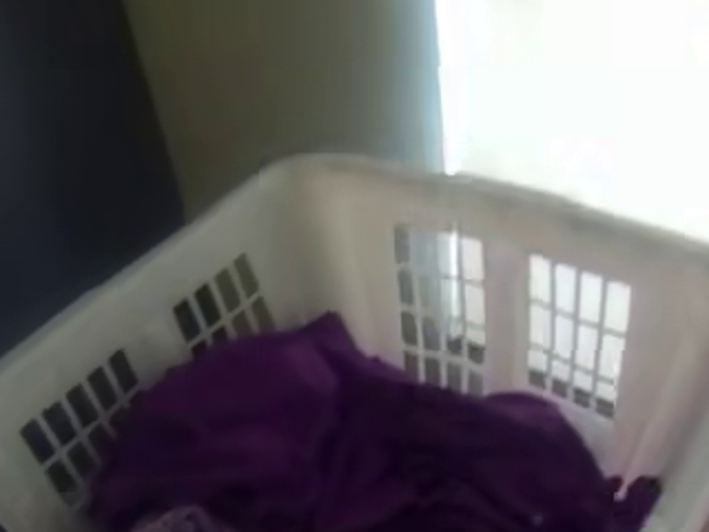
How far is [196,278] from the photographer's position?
0.557m

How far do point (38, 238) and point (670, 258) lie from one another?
918 mm

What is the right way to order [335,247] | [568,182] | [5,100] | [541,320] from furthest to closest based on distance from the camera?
[5,100] > [568,182] > [335,247] > [541,320]

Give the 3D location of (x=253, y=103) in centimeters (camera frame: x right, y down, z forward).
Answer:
(-13.6, -22.9, 104.4)

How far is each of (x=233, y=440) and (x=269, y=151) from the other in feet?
2.150

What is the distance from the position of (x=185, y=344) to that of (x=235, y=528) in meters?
0.151

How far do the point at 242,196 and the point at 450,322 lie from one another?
0.191m

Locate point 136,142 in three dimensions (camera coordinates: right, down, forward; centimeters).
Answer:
(-34.4, -20.5, 118.6)

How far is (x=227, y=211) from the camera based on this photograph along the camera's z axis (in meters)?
0.573

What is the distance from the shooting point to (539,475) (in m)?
0.487

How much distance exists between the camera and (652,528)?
0.291 m

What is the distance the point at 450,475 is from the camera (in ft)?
1.651

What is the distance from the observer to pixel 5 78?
3.208 feet

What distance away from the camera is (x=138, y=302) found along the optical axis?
520mm

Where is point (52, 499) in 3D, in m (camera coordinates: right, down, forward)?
(-0.210, 0.159, 0.484)

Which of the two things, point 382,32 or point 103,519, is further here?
point 382,32

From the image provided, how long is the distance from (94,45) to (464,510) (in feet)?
2.966

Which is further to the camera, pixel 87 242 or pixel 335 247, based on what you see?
pixel 87 242

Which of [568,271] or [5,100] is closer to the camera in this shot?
[568,271]

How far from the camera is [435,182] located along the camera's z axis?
0.560 m

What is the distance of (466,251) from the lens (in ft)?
1.871

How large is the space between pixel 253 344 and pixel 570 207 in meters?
0.240

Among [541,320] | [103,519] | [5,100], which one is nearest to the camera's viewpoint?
[103,519]
